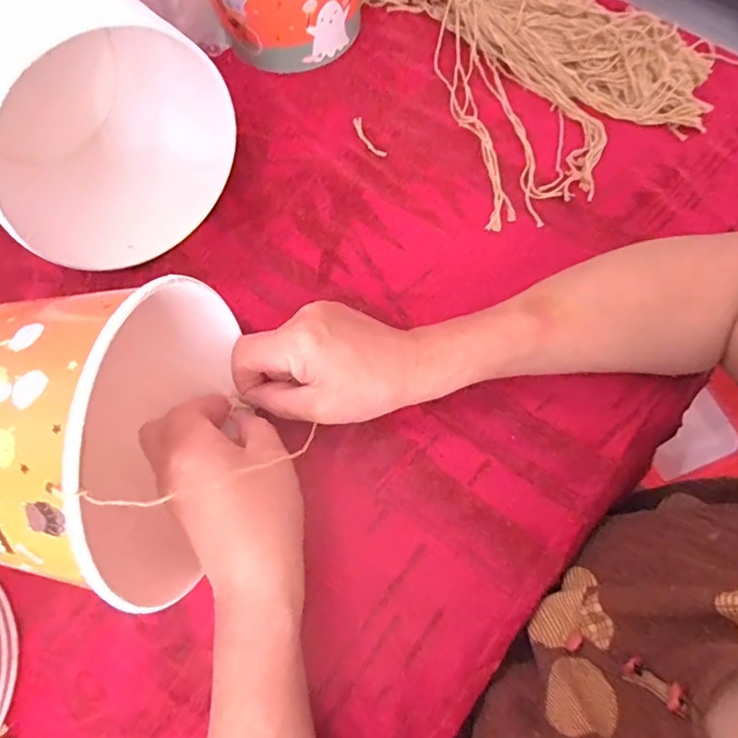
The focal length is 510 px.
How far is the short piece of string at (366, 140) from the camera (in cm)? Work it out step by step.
Endpoints: (353, 118), (381, 157)
Real size ≈ 4.1 cm
Size in the image = √((381 − 353)² + (157 − 118)²) = 48 px
Distance = focal length × real size ÷ size in the image = 510 × 4.1 ÷ 48 = 43.6 cm
